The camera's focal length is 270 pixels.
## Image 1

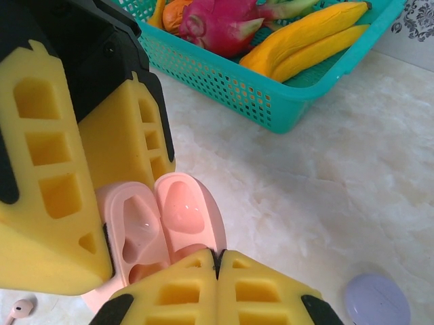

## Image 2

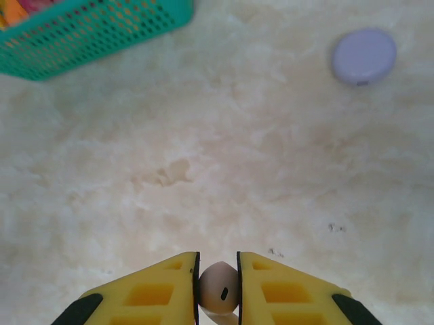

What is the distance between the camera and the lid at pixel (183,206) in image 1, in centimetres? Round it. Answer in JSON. {"answer_cm": 10}
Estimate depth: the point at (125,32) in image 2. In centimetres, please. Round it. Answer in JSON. {"answer_cm": 32}
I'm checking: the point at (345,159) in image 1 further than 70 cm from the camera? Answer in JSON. {"answer": false}
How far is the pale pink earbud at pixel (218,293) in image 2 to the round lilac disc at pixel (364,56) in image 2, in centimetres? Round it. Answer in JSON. {"answer_cm": 22}
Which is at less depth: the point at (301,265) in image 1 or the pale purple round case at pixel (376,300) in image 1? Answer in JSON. {"answer": "pale purple round case at pixel (376,300) in image 1"}
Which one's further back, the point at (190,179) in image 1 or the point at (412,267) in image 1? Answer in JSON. {"answer": "point at (412,267) in image 1"}
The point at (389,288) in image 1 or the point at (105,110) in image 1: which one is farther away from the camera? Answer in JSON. {"answer": "point at (389,288) in image 1"}
